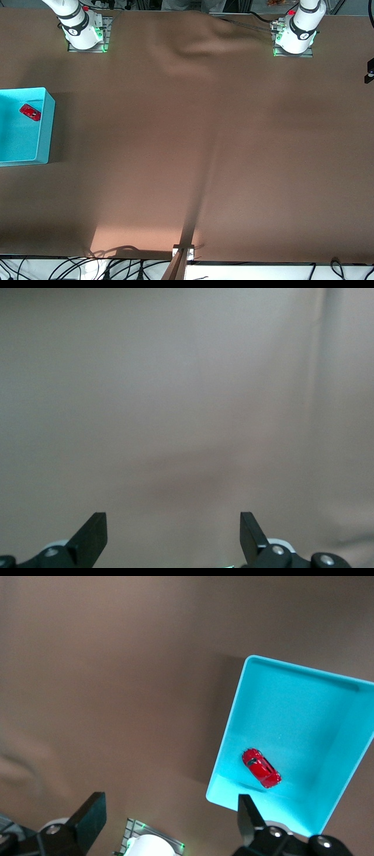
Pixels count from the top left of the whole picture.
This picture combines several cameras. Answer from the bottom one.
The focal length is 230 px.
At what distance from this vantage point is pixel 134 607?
511 mm

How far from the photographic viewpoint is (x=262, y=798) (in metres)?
0.507

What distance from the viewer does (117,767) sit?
0.646 meters

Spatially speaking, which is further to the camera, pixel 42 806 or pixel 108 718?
pixel 42 806

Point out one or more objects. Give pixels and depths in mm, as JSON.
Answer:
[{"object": "bench", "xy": [117, 681], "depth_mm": 572}]

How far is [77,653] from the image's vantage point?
577 mm

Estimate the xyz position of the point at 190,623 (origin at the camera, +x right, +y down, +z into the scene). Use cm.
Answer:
(0.5, -20.4, 49.2)

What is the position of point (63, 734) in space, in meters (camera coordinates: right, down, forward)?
(-0.365, 0.053, 0.660)

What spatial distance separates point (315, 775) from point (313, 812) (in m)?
0.079

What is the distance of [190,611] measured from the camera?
486 mm

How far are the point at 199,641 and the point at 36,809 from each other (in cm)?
77.5

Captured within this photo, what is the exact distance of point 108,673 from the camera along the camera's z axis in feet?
1.878

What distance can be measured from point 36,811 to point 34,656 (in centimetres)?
52.2

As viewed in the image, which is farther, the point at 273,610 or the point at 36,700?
the point at 36,700

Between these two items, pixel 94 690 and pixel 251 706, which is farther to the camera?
pixel 94 690

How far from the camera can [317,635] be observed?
0.443m

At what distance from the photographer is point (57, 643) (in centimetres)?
58.4

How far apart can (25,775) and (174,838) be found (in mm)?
510
